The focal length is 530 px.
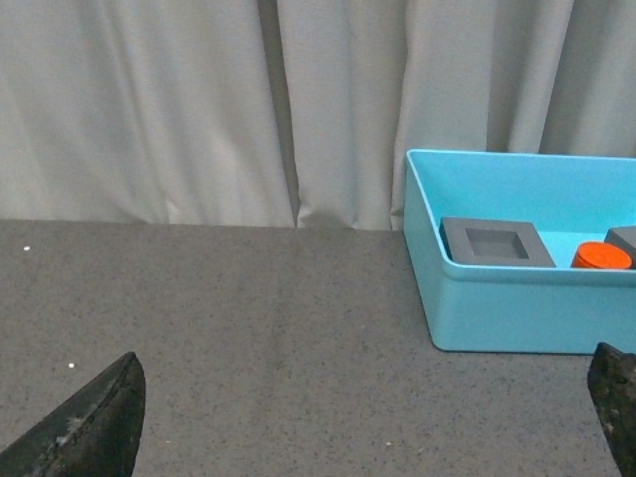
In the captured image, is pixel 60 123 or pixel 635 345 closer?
pixel 635 345

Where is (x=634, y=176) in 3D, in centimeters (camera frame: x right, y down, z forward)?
(38.3, -7.5, 65.2)

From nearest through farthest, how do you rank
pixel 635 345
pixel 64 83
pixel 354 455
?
pixel 354 455
pixel 635 345
pixel 64 83

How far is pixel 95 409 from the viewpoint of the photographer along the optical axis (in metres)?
0.078

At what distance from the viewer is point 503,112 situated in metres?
0.631

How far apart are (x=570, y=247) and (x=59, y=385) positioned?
586mm

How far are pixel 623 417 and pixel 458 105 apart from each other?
553mm

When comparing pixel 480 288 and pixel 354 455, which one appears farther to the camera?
pixel 480 288

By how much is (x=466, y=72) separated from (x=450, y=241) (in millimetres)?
202

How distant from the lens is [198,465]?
1.235 feet

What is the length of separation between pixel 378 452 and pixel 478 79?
1.329ft

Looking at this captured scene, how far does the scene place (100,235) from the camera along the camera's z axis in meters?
0.646

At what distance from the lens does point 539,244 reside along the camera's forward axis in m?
0.493

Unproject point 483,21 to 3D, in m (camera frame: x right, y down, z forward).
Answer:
(0.167, -0.219, 0.552)

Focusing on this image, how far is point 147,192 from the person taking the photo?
65.3 cm

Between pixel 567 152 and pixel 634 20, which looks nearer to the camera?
pixel 634 20

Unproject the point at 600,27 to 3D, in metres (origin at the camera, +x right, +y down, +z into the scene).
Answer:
(0.303, -0.226, 0.583)

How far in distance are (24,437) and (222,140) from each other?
0.576 metres

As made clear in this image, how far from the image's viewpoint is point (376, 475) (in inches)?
14.78

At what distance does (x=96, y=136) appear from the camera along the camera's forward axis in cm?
61.0

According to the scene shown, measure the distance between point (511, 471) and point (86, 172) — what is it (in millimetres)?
545

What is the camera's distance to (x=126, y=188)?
0.646 metres

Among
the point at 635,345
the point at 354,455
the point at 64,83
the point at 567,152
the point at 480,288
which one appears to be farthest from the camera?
the point at 567,152
